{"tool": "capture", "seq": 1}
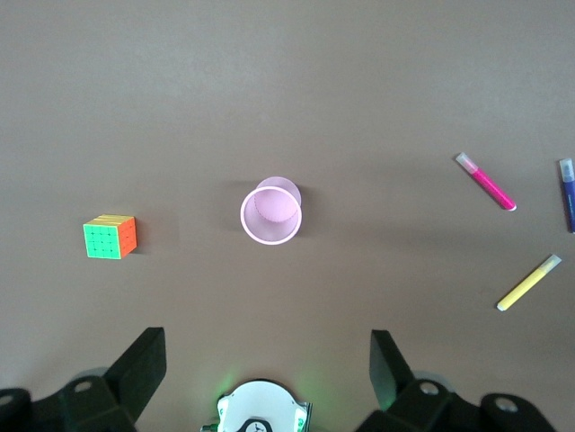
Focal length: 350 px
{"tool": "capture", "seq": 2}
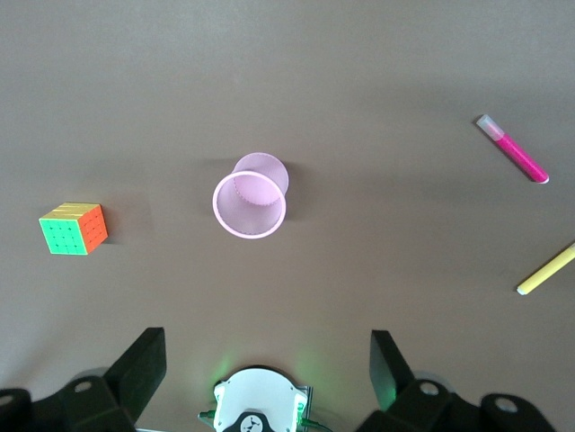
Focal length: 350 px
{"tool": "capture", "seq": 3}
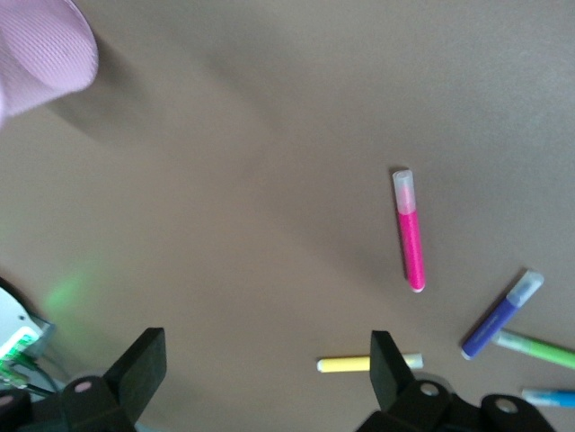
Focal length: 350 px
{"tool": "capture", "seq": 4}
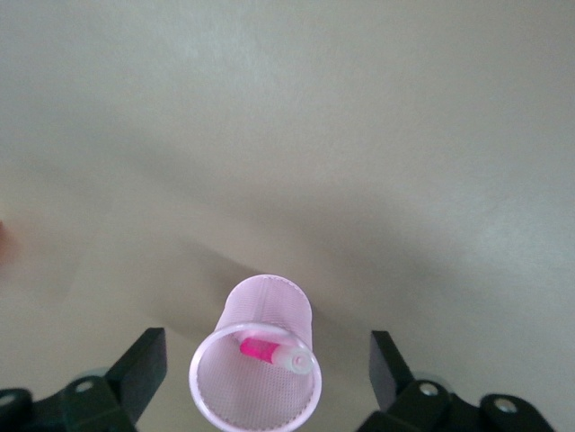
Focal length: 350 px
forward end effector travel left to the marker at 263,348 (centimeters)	12.7
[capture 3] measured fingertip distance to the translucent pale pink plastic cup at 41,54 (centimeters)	24.3
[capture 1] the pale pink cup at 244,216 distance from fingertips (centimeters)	36.2
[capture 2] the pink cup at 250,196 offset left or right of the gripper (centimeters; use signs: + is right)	-4.8
